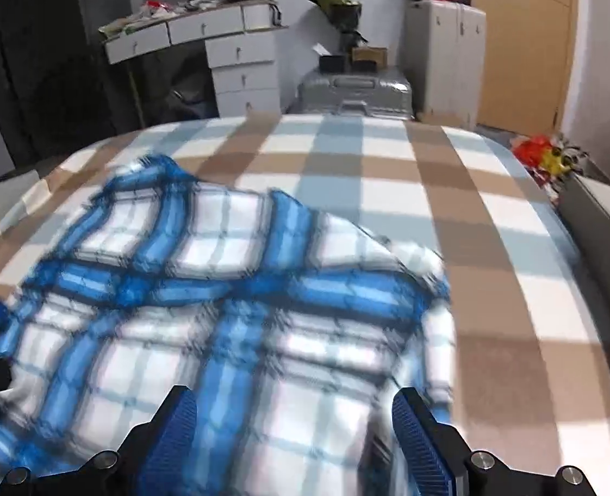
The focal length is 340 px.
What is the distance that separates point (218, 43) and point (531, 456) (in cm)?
164.9

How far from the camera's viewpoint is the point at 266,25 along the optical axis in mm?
1272

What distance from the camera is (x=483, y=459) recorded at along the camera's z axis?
2.39 inches

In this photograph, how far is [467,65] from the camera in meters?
1.16

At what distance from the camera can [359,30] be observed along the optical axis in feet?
4.93

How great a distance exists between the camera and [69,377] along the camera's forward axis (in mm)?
117

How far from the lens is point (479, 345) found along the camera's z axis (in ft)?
0.53

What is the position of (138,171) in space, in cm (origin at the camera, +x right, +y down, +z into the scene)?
(-11.5, -5.8, 21.2)

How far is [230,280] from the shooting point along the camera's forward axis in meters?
0.16

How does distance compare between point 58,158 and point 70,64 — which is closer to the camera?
point 70,64

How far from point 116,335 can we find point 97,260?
5.7cm

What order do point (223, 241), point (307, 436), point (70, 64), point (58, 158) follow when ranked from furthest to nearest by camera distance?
point (58, 158) > point (70, 64) > point (223, 241) > point (307, 436)

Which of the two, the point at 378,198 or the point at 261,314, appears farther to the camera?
the point at 378,198

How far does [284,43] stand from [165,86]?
2.172 ft

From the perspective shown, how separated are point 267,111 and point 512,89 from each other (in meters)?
1.35

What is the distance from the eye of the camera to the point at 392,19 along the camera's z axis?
1439mm

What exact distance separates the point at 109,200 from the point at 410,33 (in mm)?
1677

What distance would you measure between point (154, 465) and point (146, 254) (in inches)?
5.13

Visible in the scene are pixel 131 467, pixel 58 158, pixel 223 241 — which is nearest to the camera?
pixel 131 467

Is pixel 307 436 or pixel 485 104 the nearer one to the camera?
pixel 307 436

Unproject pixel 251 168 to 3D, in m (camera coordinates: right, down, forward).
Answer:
(-0.053, -0.082, 0.336)

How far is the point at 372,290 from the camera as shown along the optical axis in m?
0.15

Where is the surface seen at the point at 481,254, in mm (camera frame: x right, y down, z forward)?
(127, 1, 220)
